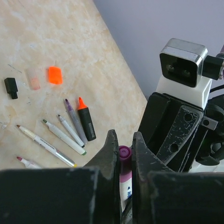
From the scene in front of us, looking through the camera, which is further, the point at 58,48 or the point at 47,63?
the point at 58,48

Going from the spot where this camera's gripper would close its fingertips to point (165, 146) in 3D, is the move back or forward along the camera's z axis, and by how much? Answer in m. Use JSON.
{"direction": "forward", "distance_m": 0.027}

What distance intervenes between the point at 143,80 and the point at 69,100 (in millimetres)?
397

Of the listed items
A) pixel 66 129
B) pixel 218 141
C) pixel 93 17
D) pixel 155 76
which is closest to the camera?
pixel 218 141

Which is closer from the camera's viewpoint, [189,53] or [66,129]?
[189,53]

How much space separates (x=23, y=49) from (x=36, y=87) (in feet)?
0.240

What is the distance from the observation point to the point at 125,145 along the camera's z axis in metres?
0.110

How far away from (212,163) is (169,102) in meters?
0.177

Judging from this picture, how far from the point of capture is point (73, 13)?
1.586 feet

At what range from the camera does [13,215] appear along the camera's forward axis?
0.103ft

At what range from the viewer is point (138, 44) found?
0.645m

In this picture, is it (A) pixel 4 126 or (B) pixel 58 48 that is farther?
(B) pixel 58 48

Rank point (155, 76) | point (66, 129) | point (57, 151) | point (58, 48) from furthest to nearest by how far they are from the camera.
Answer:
point (155, 76), point (58, 48), point (66, 129), point (57, 151)

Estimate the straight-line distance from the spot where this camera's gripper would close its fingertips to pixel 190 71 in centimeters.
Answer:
9.1

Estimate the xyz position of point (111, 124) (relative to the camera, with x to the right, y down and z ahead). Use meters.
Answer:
(0.000, 0.035, 0.495)

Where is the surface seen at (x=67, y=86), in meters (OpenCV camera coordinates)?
(-0.096, -0.056, 0.407)

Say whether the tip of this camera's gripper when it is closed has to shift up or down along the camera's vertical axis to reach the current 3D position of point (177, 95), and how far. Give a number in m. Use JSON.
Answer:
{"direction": "up", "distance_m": 0.038}

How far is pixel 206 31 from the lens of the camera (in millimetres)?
538

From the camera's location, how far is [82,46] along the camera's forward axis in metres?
0.479

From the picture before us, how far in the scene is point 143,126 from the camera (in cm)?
19.5

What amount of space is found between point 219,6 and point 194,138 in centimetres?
49.4

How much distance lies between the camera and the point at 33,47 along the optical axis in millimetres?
363

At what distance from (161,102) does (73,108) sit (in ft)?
0.836

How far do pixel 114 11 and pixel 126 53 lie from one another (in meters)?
0.143

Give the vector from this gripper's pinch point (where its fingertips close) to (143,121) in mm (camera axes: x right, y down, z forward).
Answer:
(21, -8, 47)

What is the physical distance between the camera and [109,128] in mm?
482

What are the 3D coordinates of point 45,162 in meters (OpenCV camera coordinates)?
(-0.115, 0.088, 0.327)
